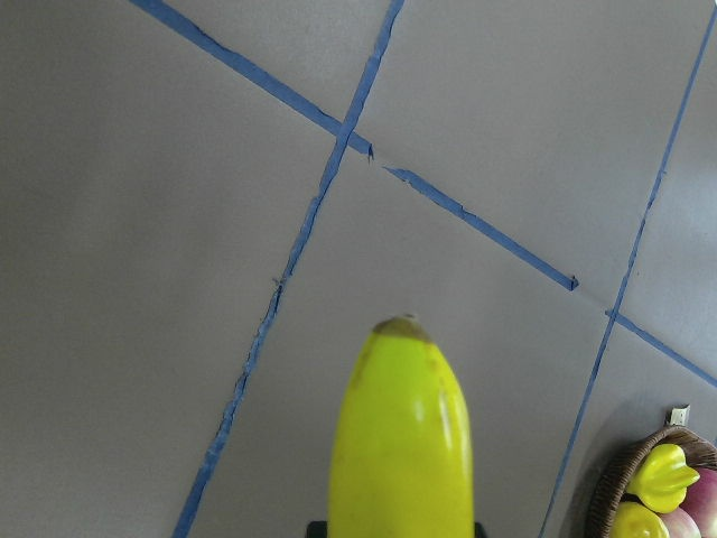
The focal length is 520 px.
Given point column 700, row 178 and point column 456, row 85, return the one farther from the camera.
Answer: Point column 700, row 178 is further away.
